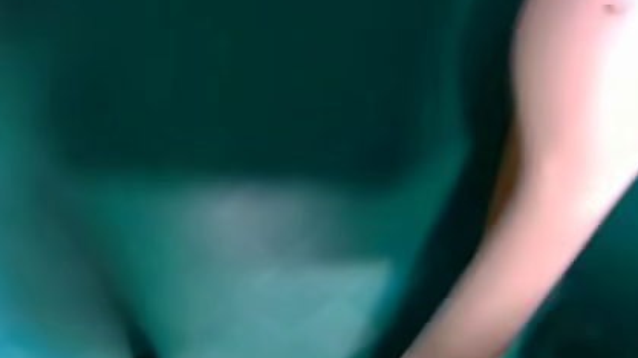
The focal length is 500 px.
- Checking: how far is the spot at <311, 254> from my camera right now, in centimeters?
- 8 cm
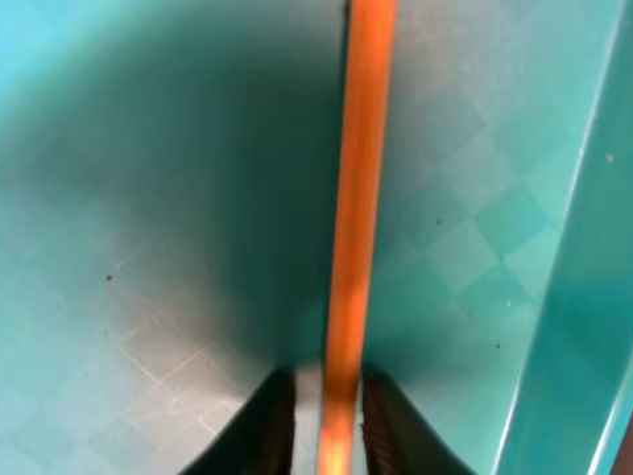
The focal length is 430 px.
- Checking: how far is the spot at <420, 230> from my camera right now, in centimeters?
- 9 cm
